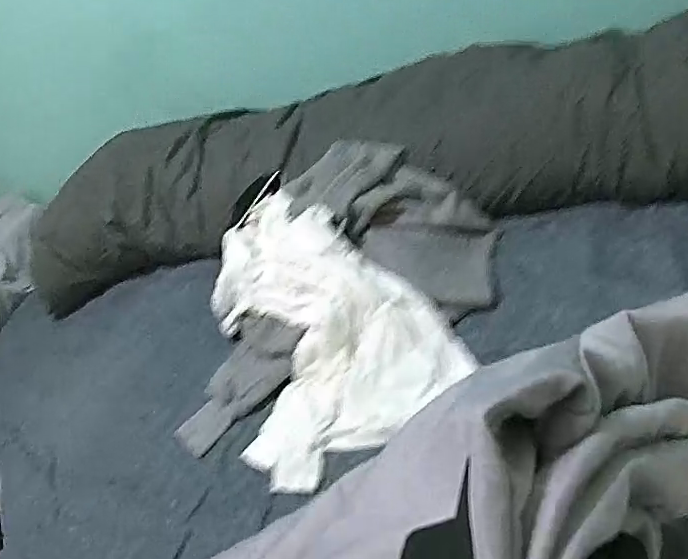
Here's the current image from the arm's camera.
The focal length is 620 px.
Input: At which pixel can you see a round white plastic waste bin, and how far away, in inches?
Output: No round white plastic waste bin visible.
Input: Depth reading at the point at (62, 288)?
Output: Roughly 49.0 in.
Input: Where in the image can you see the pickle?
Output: Pickle not visible.
